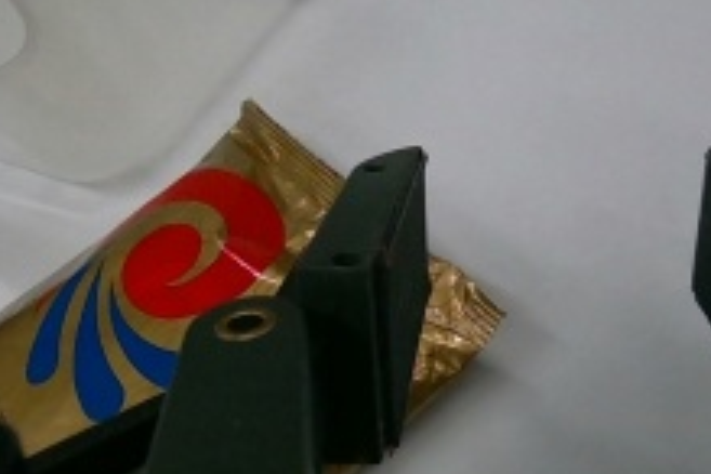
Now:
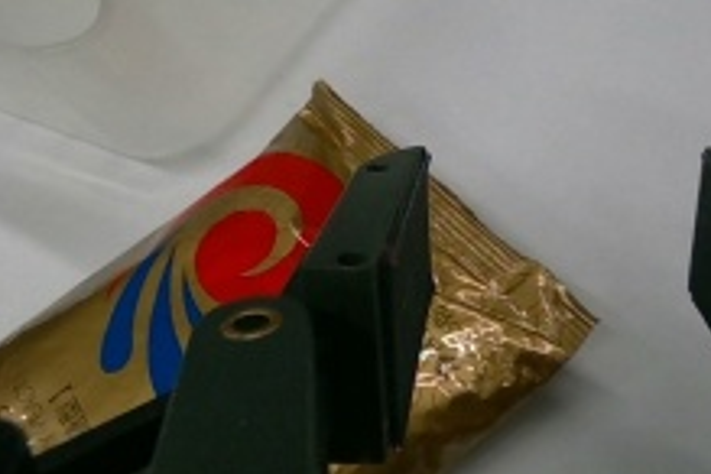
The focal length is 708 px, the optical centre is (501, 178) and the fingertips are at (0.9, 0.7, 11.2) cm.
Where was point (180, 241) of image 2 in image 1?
[107, 257]
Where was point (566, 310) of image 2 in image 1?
[476, 305]
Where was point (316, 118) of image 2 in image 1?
[245, 136]
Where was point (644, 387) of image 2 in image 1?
[559, 378]
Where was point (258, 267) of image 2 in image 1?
[183, 277]
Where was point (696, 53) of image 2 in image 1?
[613, 62]
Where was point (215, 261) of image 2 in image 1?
[141, 273]
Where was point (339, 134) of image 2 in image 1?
[267, 150]
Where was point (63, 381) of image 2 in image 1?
out of view
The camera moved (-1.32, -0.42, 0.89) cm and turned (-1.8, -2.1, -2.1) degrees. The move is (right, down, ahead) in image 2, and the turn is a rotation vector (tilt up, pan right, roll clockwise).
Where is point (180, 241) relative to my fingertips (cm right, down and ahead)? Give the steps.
Match in image 1: (107, 257)
Lens distortion: small
Corrected for the turn = (107, 257) rotated by (1.8, 2.1, 2.1) degrees = (139, 220)
Shift in x = 139 - 180 = -41 px
Pixels from centre = 139 - 501 = -362 px
Depth = (focal length · move right - pixels from centre · move ahead) / shift = (708 · (-1.32) - (-362) · 0.89) / (-41) = (-934.56 - (-322.18)) / (-41) = -612.38 / (-41) = 14.9 cm
Right of the camera = (x - centre x) · depth / focal length = (180 - 501) · 14.9 / 708 = -6.8 cm
Down from the camera = (y - centre y) · depth / focal length = (241 - 178) · 14.9 / 708 = 1.3 cm
From the fingertips = (right, down, depth) - fingertips = (-6.8, 1.3, 14.9) - (0.9, 0.7, 11.2) = (-7.7, 0.6, 3.7) cm
Between the fingers? no
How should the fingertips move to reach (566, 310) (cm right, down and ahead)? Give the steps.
Match in image 1: (476, 305)
Lens distortion: small
Corrected for the turn = (476, 305) rotated by (1.8, 2.1, 2.1) degrees = (498, 282)
Shift in x = 498 - 566 = -68 px
Pixels from centre = 498 - 501 = -3 px
Depth = (focal length · move right - pixels from centre · move ahead) / shift = (708 · (-1.32) - (-3) · 0.89) / (-68) = (-934.56 - (-2.67)) / (-68) = -931.89 / (-68) = 13.7 cm
Right of the camera = (x - centre x) · depth / focal length = (566 - 501) · 13.7 / 708 = 1.3 cm
Down from the camera = (y - centre y) · depth / focal length = (310 - 178) · 13.7 / 708 = 2.6 cm
From the fingertips = (right, down, depth) - fingertips = (1.3, 2.6, 13.7) - (0.9, 0.7, 11.2) = (0.4, 1.9, 2.5) cm
Between the fingers? no
